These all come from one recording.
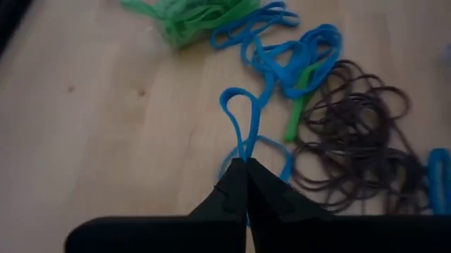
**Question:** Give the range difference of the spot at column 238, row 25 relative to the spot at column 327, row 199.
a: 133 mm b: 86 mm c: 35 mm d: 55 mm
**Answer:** d

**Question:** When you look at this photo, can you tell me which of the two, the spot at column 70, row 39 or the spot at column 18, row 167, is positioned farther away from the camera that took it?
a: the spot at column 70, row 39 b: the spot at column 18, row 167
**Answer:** a

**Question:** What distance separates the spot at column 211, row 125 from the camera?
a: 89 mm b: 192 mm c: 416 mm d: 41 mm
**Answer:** b

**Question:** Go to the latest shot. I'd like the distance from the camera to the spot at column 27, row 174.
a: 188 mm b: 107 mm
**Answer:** a

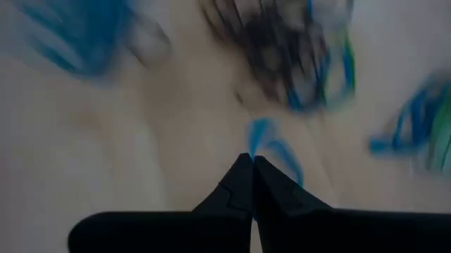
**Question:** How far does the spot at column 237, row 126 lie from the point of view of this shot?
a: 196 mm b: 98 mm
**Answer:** a

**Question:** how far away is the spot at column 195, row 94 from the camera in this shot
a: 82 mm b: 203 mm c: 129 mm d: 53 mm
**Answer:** b

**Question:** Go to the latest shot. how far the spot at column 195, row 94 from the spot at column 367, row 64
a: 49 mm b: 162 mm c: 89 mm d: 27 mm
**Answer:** b

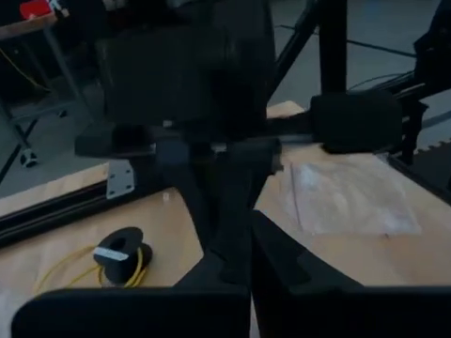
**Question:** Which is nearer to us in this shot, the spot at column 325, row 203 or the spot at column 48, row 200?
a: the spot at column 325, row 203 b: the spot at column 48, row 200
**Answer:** a

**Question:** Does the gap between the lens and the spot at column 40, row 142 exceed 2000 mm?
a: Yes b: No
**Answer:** a

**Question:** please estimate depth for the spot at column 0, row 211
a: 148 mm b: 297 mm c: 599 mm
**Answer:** c

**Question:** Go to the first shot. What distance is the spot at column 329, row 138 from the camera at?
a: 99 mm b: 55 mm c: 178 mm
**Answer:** c

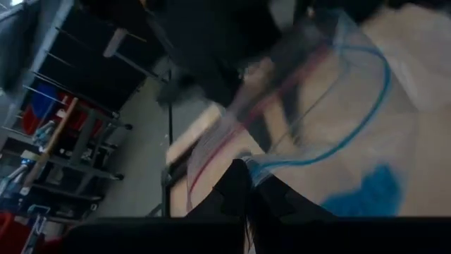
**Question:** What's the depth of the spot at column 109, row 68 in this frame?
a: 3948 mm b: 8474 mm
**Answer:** a

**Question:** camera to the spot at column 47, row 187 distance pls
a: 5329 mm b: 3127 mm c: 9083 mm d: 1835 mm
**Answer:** b

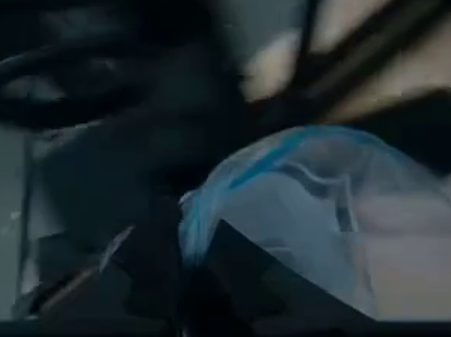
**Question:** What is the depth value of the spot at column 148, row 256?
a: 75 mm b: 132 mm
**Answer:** a

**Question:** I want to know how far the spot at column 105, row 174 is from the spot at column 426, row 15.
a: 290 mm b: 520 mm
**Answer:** b

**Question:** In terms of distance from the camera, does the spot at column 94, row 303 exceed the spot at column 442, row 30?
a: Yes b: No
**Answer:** b

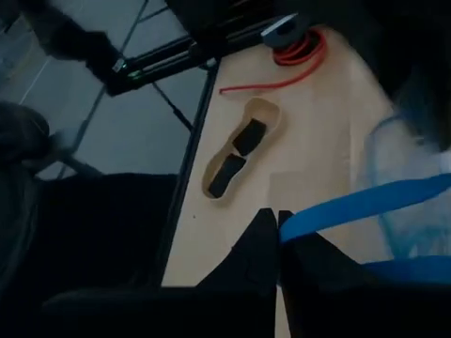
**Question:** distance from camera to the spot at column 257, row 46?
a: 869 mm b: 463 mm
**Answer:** b

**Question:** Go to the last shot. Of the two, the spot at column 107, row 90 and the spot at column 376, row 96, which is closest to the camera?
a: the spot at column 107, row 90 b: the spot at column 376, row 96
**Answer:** b

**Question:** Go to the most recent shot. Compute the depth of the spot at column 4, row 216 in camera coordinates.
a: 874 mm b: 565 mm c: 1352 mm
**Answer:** b

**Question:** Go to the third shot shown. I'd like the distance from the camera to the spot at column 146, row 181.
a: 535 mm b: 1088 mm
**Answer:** a

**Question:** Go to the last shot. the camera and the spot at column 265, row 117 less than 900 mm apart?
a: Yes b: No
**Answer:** a

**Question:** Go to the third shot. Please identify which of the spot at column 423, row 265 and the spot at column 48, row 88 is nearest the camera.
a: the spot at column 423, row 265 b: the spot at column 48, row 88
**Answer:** a

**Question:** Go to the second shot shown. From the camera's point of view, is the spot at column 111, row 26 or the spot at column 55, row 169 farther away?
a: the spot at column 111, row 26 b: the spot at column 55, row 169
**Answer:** a

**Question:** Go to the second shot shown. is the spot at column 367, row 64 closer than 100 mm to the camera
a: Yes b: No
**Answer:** b

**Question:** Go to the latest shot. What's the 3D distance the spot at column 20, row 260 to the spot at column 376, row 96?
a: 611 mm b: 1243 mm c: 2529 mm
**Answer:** a

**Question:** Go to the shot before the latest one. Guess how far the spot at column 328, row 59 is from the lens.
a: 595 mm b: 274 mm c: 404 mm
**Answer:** a

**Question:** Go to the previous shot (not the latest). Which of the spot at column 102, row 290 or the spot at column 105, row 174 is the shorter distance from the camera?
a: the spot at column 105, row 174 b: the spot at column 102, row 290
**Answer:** b

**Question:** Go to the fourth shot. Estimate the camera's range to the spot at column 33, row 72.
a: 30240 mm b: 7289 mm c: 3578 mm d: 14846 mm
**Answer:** c

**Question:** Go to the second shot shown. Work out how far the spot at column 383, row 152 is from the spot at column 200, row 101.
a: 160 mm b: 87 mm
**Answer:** a

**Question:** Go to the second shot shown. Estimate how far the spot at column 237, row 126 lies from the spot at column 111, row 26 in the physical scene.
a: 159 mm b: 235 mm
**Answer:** a

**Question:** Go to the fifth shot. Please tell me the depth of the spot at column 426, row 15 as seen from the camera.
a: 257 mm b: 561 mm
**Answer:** b

